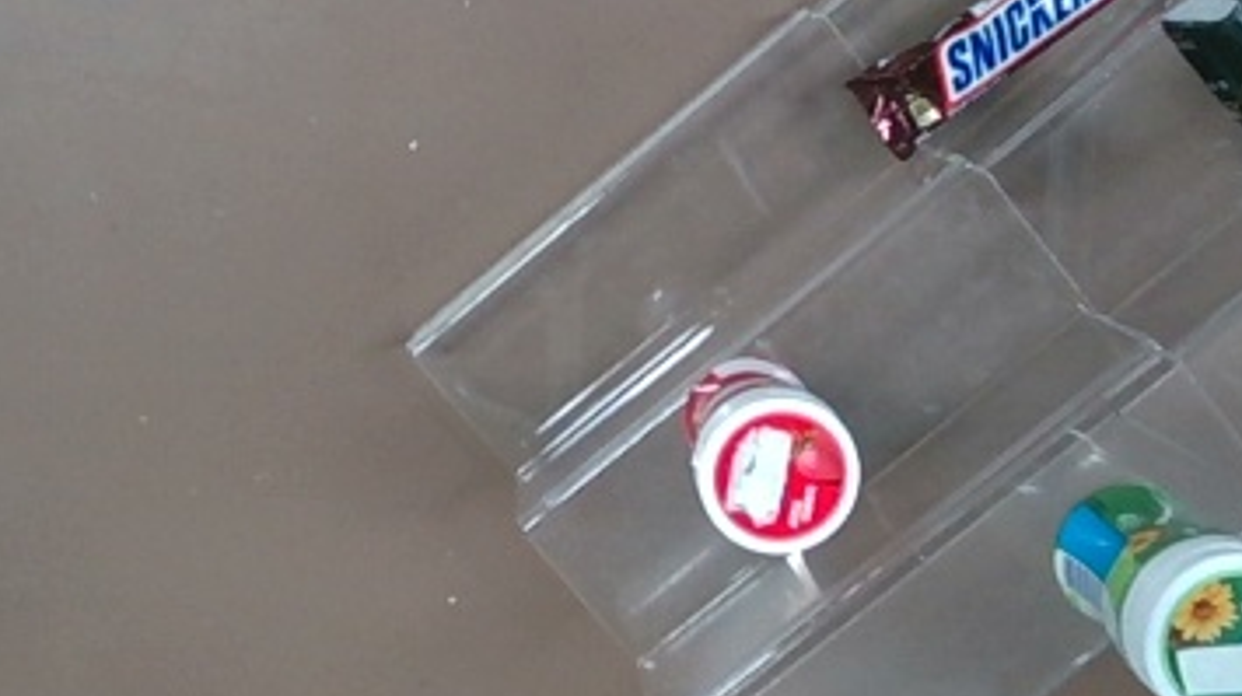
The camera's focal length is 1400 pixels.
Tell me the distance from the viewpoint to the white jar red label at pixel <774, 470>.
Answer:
Around 41.2 cm
